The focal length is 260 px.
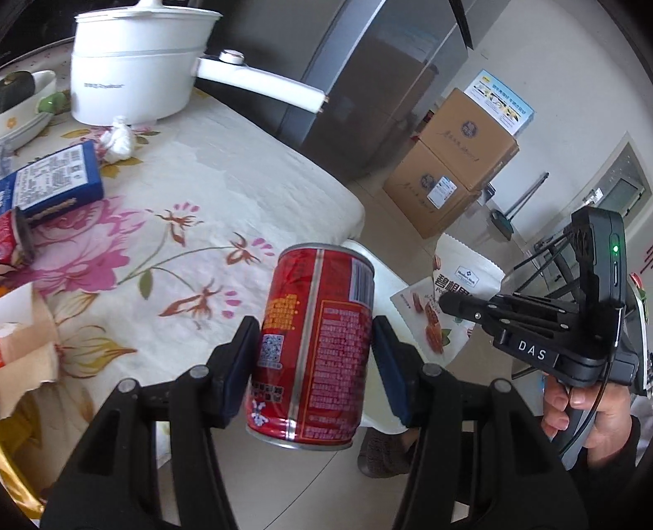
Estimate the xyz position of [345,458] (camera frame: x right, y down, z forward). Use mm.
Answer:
(45, 412, 429)

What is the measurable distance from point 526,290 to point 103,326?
6.996ft

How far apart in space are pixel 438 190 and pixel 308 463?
1021 mm

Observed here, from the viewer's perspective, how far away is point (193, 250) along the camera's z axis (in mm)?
200

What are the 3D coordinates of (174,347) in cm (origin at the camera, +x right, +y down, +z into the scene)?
(-10.6, 5.9, 15.0)

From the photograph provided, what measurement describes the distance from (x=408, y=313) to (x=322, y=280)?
11.7 centimetres

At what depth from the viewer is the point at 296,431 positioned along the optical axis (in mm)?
75

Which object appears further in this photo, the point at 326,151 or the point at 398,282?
the point at 326,151

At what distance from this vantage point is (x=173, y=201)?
216 mm

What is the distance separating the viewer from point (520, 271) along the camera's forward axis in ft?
5.55

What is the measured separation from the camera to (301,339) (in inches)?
3.65

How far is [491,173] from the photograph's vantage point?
2.757 feet

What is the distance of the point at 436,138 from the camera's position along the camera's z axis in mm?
881

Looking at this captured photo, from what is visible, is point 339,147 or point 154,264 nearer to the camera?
point 154,264

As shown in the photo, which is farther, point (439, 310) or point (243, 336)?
point (439, 310)

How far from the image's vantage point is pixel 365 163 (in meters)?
0.93

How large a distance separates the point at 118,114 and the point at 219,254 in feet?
0.82

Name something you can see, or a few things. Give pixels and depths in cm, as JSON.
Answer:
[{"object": "floral worktop", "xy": [250, 171], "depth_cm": 29.7}]
